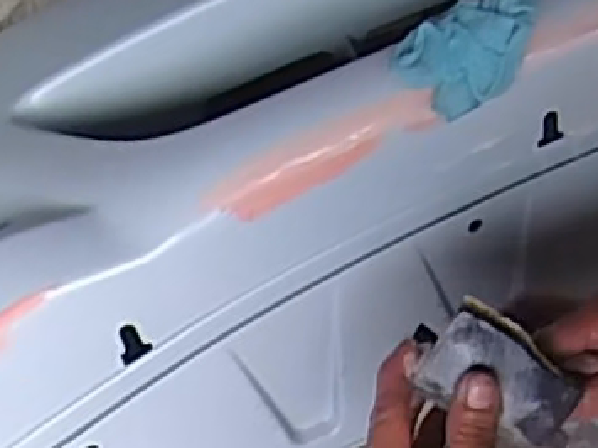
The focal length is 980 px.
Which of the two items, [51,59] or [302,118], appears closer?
[302,118]

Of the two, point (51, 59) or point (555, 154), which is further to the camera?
point (51, 59)

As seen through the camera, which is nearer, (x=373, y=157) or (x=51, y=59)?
(x=373, y=157)

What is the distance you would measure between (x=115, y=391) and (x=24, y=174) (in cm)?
13.8

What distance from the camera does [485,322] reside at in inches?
17.44

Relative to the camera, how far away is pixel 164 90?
0.684 m

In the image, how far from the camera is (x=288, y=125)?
53.3 centimetres

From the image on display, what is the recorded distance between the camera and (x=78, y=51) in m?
0.803

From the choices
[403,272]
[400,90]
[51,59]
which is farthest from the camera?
[51,59]

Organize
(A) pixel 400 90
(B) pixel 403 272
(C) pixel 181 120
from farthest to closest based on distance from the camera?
(C) pixel 181 120 > (B) pixel 403 272 > (A) pixel 400 90

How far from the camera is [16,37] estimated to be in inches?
31.11

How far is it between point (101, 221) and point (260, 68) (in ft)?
0.645

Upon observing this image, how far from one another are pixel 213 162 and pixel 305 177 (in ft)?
0.172

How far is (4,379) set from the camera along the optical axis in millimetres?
538

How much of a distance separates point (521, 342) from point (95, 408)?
0.249 meters

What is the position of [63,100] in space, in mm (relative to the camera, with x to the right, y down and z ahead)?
(-155, -82, 665)

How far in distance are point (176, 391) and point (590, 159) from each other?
27.9cm

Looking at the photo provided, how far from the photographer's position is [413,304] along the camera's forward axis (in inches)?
23.32

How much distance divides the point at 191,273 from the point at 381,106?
0.137 m

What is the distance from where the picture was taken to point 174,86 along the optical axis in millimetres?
684

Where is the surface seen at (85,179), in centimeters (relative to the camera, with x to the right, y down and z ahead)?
(-11.7, -2.5, 55.5)

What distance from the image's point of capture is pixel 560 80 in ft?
1.753

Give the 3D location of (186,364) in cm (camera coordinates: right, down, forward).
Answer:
(-6.2, 7.9, 56.7)
